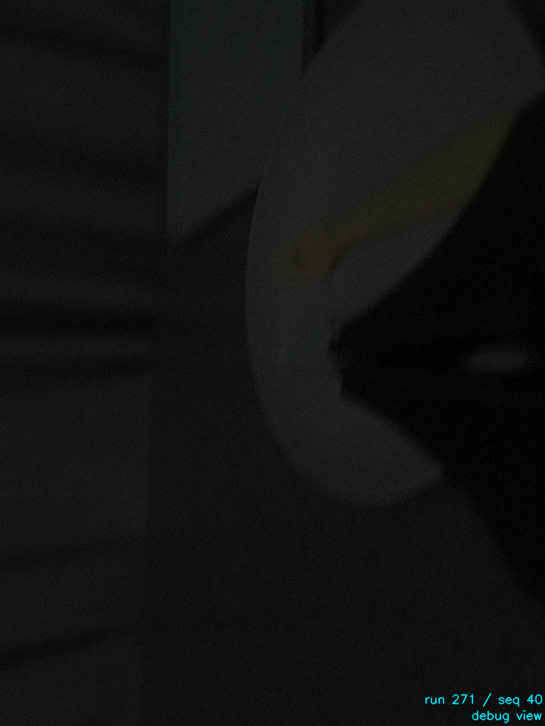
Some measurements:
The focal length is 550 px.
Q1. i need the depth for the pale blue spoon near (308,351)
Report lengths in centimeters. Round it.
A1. approx. 29 centimetres

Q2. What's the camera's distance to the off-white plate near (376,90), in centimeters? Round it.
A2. approx. 25 centimetres

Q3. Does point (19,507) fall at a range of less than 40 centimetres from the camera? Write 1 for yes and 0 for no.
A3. 0

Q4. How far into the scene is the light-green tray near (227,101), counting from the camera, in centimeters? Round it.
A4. approx. 43 centimetres

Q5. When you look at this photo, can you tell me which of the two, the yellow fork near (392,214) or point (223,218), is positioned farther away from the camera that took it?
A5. point (223,218)

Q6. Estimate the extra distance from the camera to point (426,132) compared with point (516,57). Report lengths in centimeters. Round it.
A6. approx. 5 centimetres

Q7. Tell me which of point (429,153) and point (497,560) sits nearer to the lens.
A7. point (497,560)

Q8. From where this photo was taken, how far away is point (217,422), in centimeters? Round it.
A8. approx. 44 centimetres

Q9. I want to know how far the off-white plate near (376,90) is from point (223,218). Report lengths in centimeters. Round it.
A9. approx. 20 centimetres

